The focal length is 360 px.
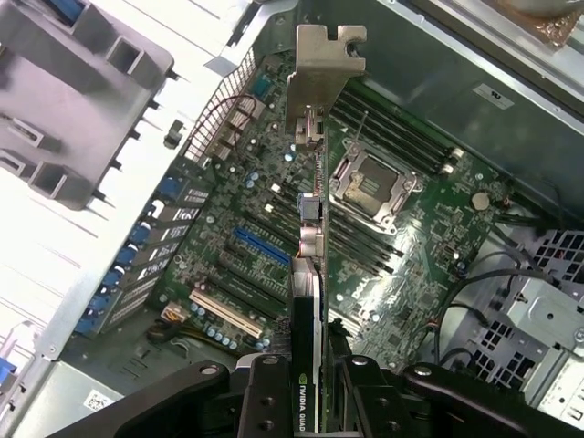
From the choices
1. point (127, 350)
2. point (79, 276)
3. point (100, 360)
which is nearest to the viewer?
point (79, 276)

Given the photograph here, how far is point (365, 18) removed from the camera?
275 mm

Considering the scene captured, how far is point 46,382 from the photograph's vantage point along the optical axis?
24.5 cm

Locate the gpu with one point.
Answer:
(310,273)

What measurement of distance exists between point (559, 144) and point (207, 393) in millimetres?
328

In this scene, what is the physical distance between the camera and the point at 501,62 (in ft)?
0.802

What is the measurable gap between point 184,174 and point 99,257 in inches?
3.42

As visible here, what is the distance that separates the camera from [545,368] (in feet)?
1.066

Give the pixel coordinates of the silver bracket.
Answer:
[324, 73]

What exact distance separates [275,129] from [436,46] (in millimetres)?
182

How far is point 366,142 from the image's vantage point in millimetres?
391

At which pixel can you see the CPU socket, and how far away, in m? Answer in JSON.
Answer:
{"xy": [374, 188], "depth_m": 0.392}

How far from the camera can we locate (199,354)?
1.187 feet

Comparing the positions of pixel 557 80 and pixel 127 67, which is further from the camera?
pixel 557 80

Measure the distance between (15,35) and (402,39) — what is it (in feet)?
0.991

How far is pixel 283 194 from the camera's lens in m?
0.389

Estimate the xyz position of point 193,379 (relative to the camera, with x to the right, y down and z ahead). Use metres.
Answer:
(-0.027, 0.043, 0.099)

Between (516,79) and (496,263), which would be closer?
(516,79)

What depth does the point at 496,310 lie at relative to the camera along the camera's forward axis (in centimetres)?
41.2

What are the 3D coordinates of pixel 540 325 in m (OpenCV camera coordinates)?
(0.226, 0.092, 0.322)
